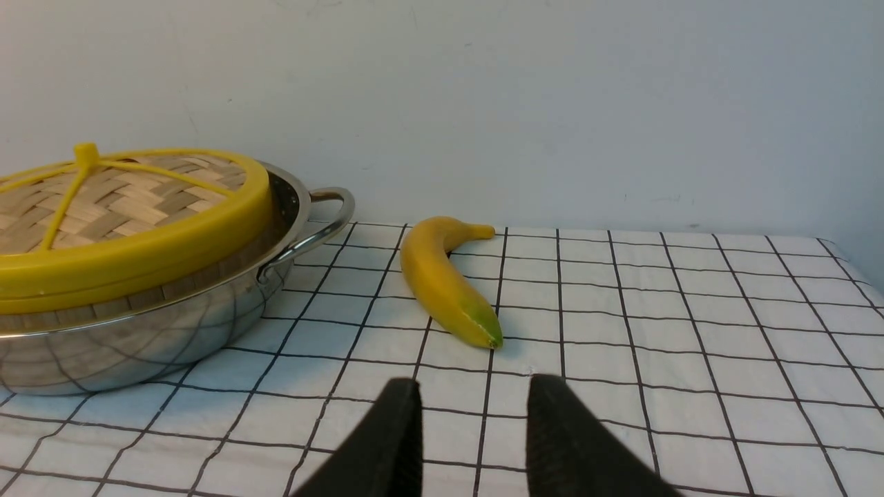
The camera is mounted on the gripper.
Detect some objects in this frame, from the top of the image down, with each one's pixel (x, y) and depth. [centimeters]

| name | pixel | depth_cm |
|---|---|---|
| yellow woven basket lid | [90, 228] | 36.2 |
| yellow banana | [449, 299] | 43.3 |
| stainless steel bowl | [166, 337] | 36.6 |

